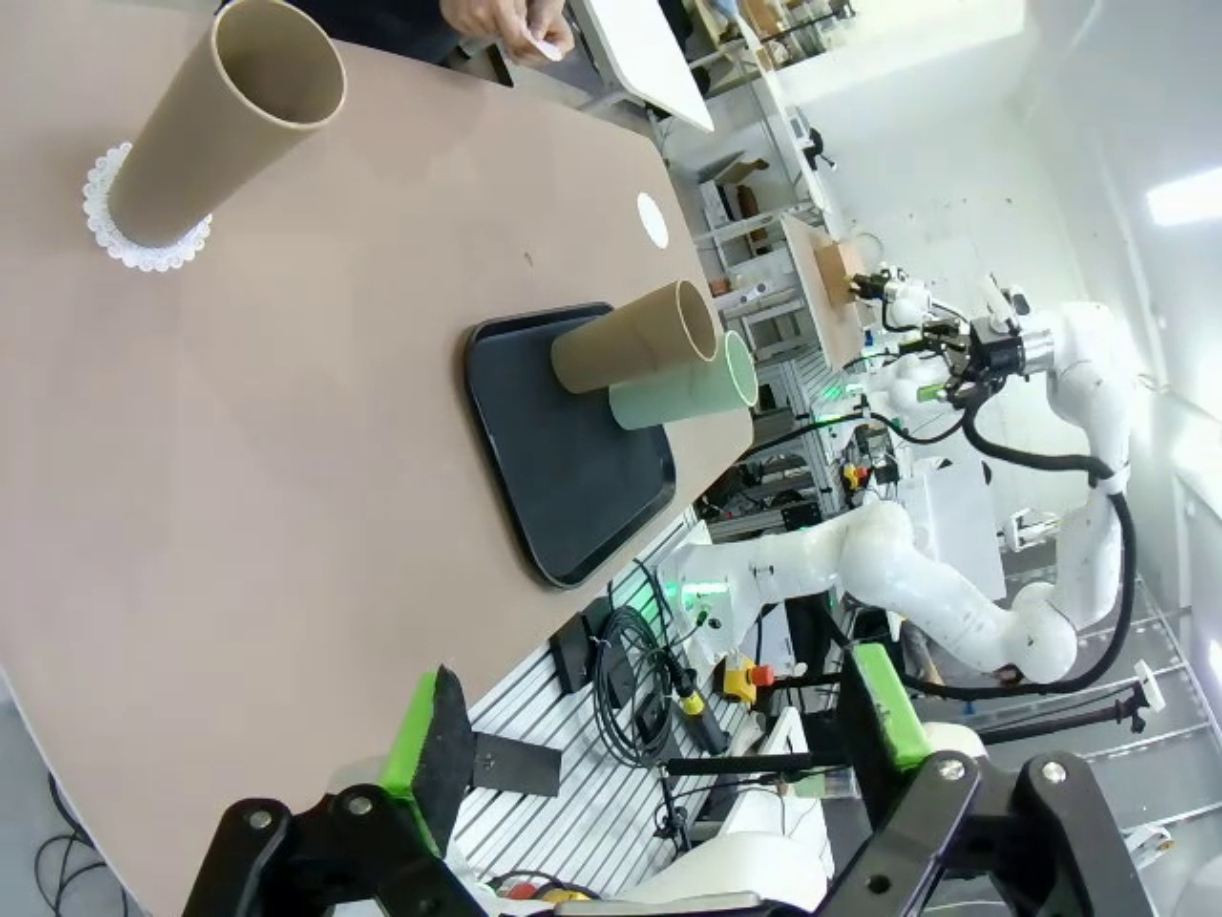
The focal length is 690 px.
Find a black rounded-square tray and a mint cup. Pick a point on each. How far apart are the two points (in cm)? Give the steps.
Black rounded-square tray: at (583, 478), depth ≈ 72.4 cm
Mint cup: at (697, 390), depth ≈ 73.9 cm
Offset in the image plane ≈ 15.5 cm
Depth offset = 73.9 - 72.4 = 1.5 cm
Total distance = √(offset in the image plane² + depth offset²) = √(15.5² + 1.5²) = 15.6 cm
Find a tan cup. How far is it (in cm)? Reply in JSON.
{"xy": [260, 81], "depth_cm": 31.8}
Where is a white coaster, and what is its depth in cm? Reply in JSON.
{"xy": [149, 258], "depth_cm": 35.3}
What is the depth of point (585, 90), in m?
2.792
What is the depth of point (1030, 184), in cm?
395.3
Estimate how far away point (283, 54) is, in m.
0.306
